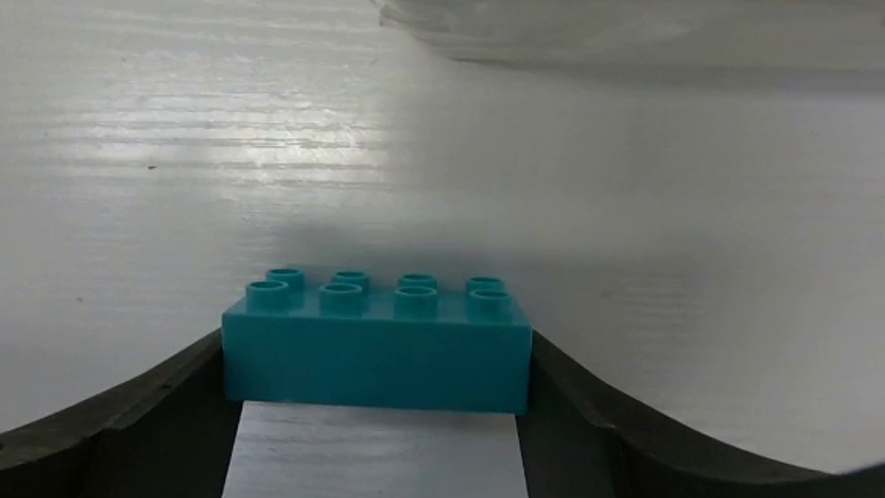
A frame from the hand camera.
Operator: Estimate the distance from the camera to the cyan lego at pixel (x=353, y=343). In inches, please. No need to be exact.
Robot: 5
